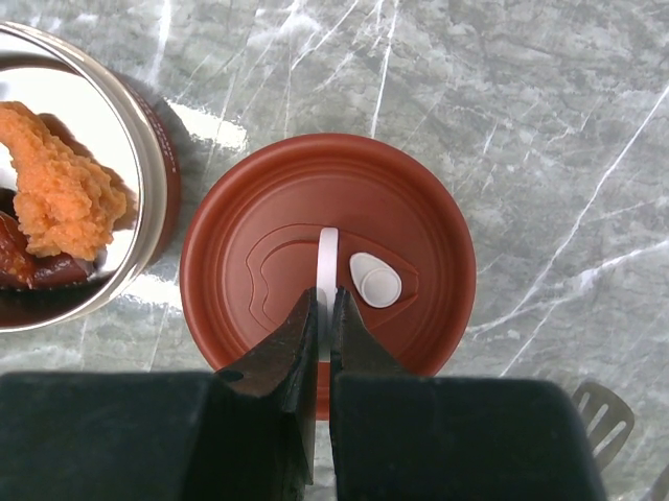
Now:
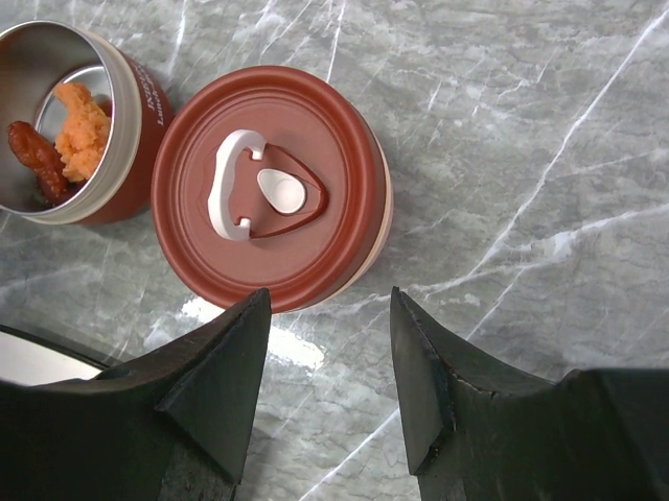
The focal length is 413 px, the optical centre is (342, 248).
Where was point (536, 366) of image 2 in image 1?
[560, 381]
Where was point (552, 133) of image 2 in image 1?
[588, 180]
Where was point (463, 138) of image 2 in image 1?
[514, 184]
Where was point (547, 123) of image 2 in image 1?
[585, 171]
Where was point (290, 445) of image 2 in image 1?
hidden
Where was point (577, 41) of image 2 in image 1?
[616, 92]
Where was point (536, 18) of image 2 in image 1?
[585, 64]
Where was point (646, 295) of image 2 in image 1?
[639, 316]
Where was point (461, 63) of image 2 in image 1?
[516, 104]
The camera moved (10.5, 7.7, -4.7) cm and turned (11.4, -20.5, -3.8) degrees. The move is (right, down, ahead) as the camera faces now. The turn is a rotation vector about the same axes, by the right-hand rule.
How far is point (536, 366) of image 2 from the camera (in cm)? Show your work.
Same point in image 1: (560, 381)
Lens distortion: small
Without the rotation = (560, 381) rotated by (-11.4, 20.5, 3.8) degrees = (835, 577)
Disparity in x = 835 - 536 = 299 px
Pixels from centre = 835 - 342 = 493 px
Depth = (focal length * move right - pixels from centre * move ahead) / disparity = (413 * 10.5 - 493 * (-4.7)) / 299 = (4336.5 - (-2317.1)) / 299 = 6653.6 / 299 = 22.3 cm
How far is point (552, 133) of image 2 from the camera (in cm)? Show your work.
Same point in image 1: (588, 180)
Lens distortion: small
Without the rotation = (588, 180) rotated by (-11.4, 20.5, 3.8) degrees = (855, 282)
Disparity in x = 855 - 552 = 303 px
Pixels from centre = 855 - 342 = 513 px
Depth = (focal length * move right - pixels from centre * move ahead) / disparity = (413 * 10.5 - 513 * (-4.7)) / 303 = (4336.5 - (-2411.1)) / 303 = 6747.6 / 303 = 22.3 cm
